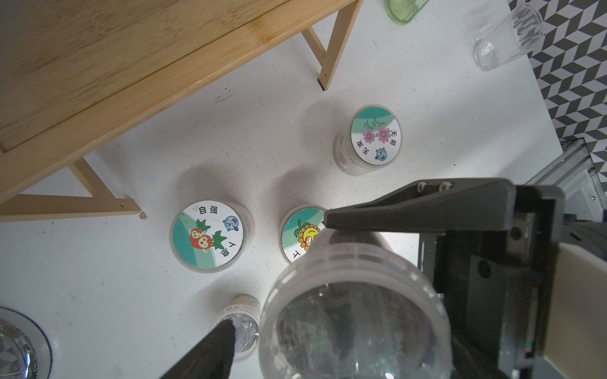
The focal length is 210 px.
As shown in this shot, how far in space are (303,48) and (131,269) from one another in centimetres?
41.3

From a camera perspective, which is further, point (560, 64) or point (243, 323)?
point (560, 64)

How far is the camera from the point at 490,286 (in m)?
0.104

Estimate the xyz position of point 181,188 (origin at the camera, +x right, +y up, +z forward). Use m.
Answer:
(-0.211, 0.021, 0.316)

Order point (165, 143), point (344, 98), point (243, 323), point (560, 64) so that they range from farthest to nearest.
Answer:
point (560, 64) > point (344, 98) > point (165, 143) > point (243, 323)

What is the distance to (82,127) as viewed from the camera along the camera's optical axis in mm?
147

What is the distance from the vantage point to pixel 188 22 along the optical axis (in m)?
0.163

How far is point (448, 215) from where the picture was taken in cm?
9.7

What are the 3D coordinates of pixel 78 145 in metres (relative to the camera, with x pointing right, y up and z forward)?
(-0.167, 0.037, 0.146)

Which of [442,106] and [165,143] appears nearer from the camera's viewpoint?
[165,143]

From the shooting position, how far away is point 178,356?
32.0 centimetres

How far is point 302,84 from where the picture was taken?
1.162ft

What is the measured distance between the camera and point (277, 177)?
348 millimetres

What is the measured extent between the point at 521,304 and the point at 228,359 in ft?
0.429

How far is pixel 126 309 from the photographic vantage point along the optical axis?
0.304 m

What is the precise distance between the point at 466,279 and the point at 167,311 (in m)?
0.386

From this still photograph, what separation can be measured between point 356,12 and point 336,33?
0.140ft
